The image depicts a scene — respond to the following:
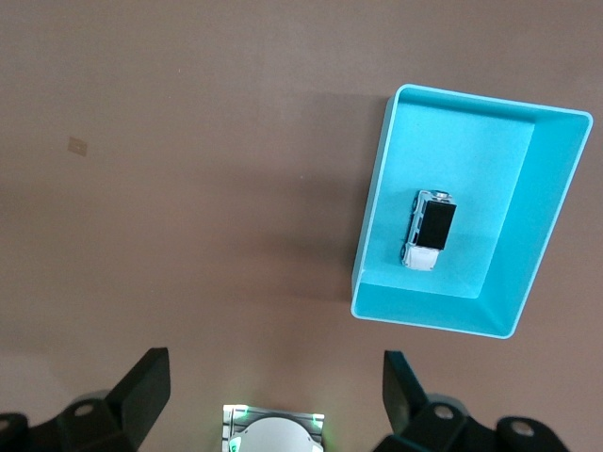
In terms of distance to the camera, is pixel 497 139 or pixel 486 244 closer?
pixel 497 139

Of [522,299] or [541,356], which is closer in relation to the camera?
[522,299]

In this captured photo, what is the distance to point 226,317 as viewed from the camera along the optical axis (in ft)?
2.106

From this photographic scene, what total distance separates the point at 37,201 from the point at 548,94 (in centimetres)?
80.4

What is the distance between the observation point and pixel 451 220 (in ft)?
1.732

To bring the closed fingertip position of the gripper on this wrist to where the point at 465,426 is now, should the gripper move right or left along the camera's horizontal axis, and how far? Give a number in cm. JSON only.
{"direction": "right", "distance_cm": 5.6}

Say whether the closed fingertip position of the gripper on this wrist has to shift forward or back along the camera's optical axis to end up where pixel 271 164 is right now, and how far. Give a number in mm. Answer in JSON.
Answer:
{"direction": "forward", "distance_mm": 396}

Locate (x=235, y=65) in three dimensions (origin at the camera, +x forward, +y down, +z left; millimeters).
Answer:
(520, -232, 98)

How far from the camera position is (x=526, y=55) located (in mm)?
501

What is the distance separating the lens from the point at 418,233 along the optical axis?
0.539m

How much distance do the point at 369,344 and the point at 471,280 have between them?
20.6 centimetres

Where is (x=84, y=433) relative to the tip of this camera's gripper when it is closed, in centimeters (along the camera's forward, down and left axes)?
(-6.7, -0.5, 4.8)

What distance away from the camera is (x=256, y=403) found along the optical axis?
27.38 inches

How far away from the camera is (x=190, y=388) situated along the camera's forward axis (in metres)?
0.692

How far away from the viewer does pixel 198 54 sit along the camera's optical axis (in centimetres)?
51.7

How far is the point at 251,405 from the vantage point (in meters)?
0.698

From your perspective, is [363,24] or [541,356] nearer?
[363,24]

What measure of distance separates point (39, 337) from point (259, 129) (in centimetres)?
56.6

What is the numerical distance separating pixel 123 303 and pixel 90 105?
0.333m

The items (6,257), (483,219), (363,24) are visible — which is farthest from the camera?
(6,257)

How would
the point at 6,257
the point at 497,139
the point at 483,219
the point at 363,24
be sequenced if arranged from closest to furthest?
the point at 363,24, the point at 497,139, the point at 483,219, the point at 6,257

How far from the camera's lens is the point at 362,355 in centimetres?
65.4

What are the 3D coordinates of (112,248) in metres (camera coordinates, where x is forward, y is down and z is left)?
(0.611, 0.035, 0.322)

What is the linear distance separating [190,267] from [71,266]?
0.691 ft

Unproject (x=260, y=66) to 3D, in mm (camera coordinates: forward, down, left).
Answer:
(519, -230, 62)

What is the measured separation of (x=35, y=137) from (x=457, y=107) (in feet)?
2.094

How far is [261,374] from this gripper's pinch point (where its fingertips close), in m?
0.558
